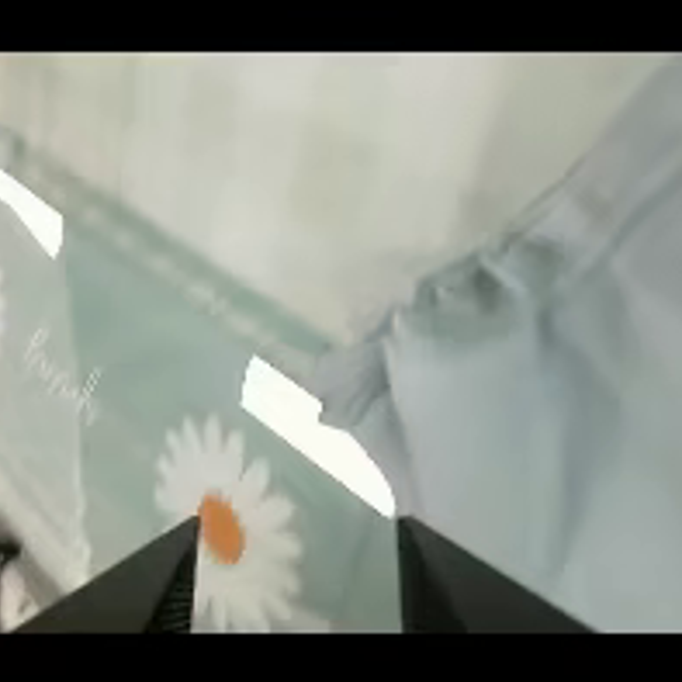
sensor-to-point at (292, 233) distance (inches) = 13
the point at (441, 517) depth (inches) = 11
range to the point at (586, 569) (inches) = 10
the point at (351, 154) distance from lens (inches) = 12
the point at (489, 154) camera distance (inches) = 10
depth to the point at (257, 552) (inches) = 15
